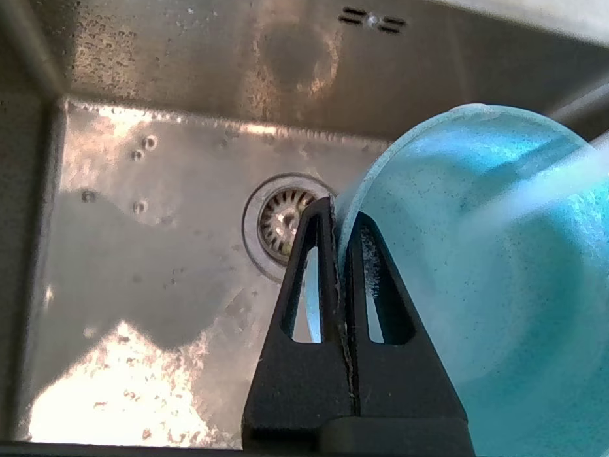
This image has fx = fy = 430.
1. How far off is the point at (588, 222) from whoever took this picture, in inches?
6.0 inches
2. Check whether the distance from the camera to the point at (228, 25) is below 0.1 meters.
no
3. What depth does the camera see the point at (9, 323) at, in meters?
0.296 meters
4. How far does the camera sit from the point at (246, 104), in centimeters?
39.1 centimeters
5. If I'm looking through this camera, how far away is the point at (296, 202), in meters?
0.428 meters
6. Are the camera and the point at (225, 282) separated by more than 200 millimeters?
yes
